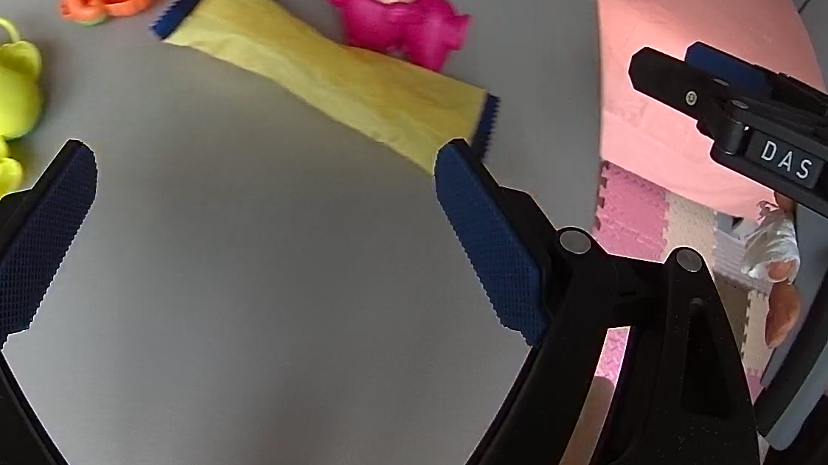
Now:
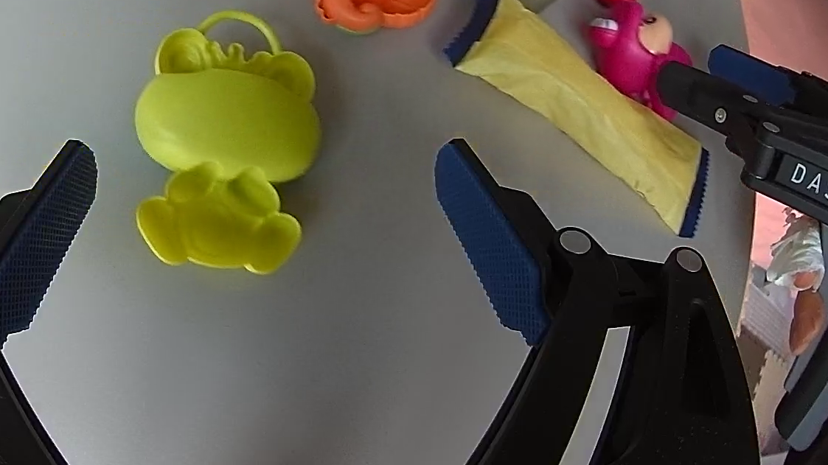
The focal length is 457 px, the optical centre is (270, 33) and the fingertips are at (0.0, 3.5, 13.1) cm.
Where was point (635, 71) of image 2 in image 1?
[366, 23]
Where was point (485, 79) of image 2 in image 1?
[196, 48]
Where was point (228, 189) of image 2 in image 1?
out of view
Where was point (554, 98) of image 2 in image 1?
[258, 57]
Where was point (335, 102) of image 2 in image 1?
[66, 79]
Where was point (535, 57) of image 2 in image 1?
[230, 23]
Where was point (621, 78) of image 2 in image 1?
[357, 33]
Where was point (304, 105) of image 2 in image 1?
[29, 81]
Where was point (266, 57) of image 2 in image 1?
[8, 47]
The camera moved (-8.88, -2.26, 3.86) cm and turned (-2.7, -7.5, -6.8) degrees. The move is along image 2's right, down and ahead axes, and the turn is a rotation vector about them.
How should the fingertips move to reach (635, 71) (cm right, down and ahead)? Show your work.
Match in image 1: (366, 23)
Lens distortion: too large to triangulate
Estimated depth ≈ 15.0 cm
Right of the camera ≈ 15.9 cm
Down from the camera ≈ 1.7 cm
From the fingertips = (right, down, depth) − fingertips = (15.9, 1.7, 15.0) − (0.0, 3.5, 13.1) = (15.9, -1.8, 1.9) cm
If I closed now, would that point be between the fingertips? no
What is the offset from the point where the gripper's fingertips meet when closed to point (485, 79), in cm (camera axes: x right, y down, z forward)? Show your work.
Match in image 1: (196, 48)
Lens distortion: too large to triangulate
Estimated depth ≈ 16.1 cm
Right of the camera ≈ 8.3 cm
Down from the camera ≈ 1.8 cm
From the fingertips = (right, down, depth) − fingertips = (8.3, 1.8, 16.1) − (0.0, 3.5, 13.1) = (8.3, -1.7, 3.0) cm
If I closed now, would that point be between the fingertips? no
